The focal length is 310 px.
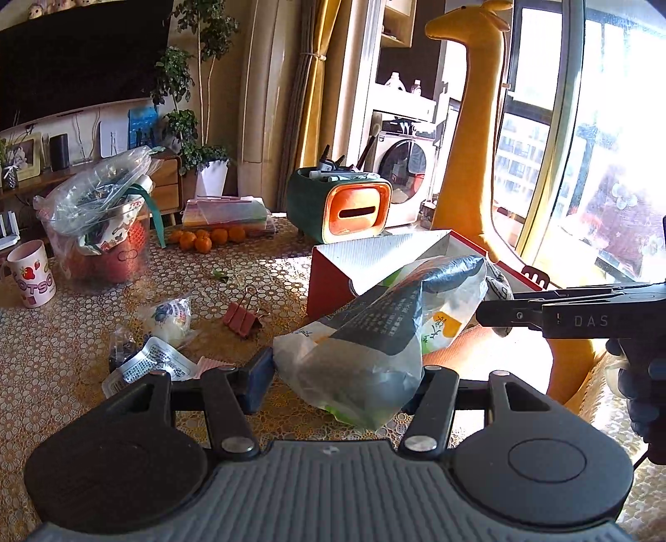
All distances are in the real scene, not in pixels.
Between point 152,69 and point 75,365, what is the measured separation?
5.817 ft

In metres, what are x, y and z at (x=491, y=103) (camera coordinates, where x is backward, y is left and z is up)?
(-0.666, -0.440, 0.474)

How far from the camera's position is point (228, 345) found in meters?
0.38

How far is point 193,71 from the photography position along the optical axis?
1.41 metres

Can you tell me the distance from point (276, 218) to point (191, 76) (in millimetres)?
1379

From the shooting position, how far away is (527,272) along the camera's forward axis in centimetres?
46.9

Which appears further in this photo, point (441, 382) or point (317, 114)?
point (317, 114)

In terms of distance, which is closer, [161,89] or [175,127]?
[161,89]

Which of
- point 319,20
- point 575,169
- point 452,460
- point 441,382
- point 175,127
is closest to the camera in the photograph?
point 452,460

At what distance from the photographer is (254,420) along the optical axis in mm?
295

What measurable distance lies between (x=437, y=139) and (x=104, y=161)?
2.36m

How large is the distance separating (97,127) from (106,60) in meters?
0.44

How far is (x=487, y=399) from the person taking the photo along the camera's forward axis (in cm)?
8.3

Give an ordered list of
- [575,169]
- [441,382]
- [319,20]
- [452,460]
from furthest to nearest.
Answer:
[575,169], [319,20], [441,382], [452,460]

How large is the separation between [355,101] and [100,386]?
1.77 meters

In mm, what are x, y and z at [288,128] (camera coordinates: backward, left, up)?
(-1657, 235, 865)

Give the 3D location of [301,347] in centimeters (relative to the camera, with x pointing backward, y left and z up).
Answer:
(-12.0, 1.1, -2.7)

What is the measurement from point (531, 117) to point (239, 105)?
7.861ft

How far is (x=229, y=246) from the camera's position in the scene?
2.027ft

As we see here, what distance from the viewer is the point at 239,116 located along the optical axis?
168.8 cm

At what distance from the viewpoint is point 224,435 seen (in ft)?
0.20

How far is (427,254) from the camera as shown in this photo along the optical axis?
20.84 inches

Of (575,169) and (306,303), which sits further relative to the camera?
(575,169)
